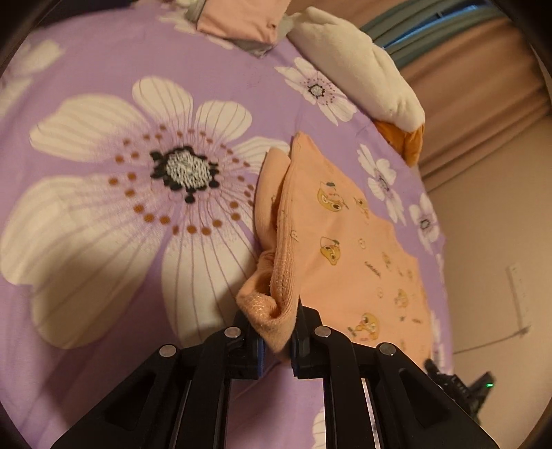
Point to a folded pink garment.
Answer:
(238,17)

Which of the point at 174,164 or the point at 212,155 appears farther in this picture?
the point at 212,155

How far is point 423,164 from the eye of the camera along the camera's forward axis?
1.270m

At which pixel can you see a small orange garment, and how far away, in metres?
[345,235], 0.206 metres

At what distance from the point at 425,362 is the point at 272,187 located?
364 millimetres

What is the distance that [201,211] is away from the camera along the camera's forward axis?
132 mm

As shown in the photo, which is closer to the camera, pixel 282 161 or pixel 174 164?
pixel 174 164

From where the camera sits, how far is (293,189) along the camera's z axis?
181 millimetres

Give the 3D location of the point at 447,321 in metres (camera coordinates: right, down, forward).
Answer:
(0.623, 0.305, 0.539)

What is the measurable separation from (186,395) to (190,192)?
118 millimetres

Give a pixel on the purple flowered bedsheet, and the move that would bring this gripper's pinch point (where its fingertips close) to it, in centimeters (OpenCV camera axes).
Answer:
(137, 86), offset (-12.9, -17.6, 0.0)

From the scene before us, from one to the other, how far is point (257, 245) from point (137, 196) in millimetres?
87

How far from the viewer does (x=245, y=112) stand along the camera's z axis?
8.64 inches

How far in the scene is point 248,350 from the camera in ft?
0.238

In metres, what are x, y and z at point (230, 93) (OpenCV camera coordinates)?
(-0.056, -0.179, 0.219)

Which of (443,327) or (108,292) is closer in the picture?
(108,292)

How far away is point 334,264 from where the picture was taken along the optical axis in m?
0.175

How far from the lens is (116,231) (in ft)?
0.296

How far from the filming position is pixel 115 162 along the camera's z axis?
0.101 meters

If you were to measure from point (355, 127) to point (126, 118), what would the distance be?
0.566 m
